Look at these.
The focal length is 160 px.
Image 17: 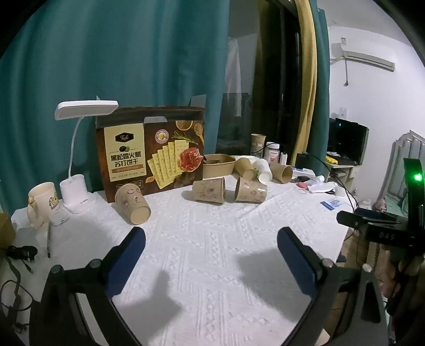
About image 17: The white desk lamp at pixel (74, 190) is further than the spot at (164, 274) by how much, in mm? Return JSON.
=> {"value_mm": 113}
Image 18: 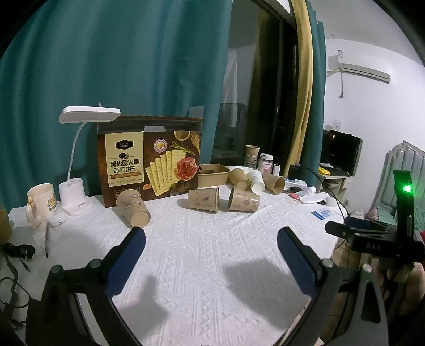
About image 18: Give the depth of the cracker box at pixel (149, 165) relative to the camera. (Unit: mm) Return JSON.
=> {"value_mm": 458}
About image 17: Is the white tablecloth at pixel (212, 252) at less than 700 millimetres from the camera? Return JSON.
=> {"value": true}
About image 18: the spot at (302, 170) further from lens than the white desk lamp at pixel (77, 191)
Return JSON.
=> {"value": true}
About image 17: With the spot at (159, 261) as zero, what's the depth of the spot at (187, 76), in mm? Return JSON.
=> {"value_mm": 244}
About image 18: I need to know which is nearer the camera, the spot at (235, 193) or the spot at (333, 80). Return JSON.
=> {"value": "spot at (235, 193)"}
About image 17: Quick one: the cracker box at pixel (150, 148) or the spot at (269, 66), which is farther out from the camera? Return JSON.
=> {"value": "spot at (269, 66)"}
